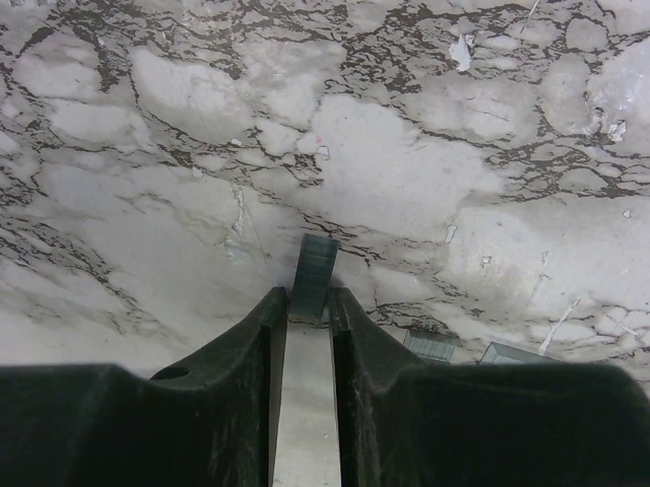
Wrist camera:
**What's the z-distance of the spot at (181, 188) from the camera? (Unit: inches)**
5.4 in.

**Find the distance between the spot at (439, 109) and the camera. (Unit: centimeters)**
12.4 cm.

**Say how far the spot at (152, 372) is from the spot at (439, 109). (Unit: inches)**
6.1 in.

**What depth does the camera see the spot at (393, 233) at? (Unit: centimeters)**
14.1 cm.

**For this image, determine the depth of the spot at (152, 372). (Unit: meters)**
0.171 m.

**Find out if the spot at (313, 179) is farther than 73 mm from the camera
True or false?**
True.

